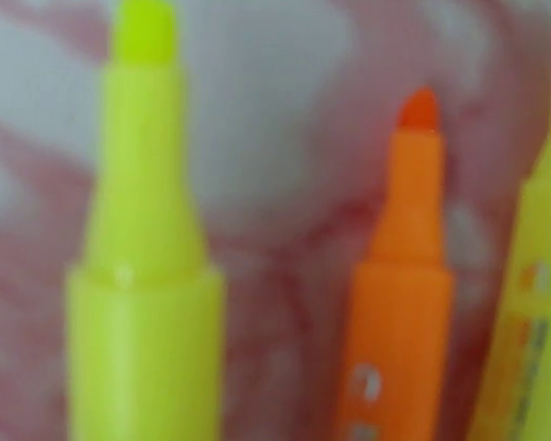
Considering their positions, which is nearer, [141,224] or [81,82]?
[141,224]

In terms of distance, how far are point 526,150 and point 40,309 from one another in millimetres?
83

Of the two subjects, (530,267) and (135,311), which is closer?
(135,311)

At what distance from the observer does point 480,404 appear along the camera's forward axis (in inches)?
4.12

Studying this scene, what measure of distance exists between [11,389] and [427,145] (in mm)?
70

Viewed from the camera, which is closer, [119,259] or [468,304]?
[119,259]

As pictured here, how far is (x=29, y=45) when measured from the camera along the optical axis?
0.326ft

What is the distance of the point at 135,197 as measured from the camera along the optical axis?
0.069 meters

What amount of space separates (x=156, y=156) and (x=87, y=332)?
0.019 m

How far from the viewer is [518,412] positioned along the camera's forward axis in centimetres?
10.0

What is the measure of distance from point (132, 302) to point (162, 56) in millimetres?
26

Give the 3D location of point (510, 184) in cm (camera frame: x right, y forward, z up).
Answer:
(4.0, 11.5, 0.6)

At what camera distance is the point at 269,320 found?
0.344ft

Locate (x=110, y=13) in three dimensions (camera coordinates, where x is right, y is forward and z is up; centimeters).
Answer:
(-2.4, 10.2, 3.2)

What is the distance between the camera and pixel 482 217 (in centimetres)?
11.3

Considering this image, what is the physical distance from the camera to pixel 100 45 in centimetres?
10.2

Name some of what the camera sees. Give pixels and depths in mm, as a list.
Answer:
- uncapped yellow highlighter (140,304): 68 mm

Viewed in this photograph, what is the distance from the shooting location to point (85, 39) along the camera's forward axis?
101mm
